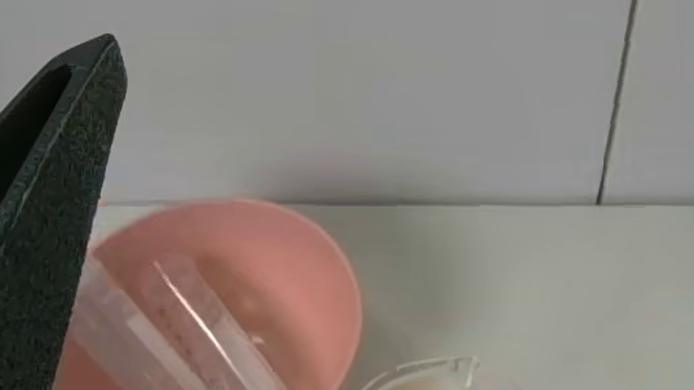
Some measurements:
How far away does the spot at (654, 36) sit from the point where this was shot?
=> Maybe 16.8 inches.
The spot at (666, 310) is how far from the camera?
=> I'd estimate 18.2 inches.
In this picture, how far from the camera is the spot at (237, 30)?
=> It's 17.2 inches away.
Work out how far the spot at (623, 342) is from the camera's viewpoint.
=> Estimated at 17.8 inches.
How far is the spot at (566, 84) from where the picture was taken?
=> It's 17.9 inches away.
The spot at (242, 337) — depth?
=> The camera is 18.3 inches from the spot at (242, 337).
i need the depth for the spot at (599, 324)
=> 18.2 inches or so.
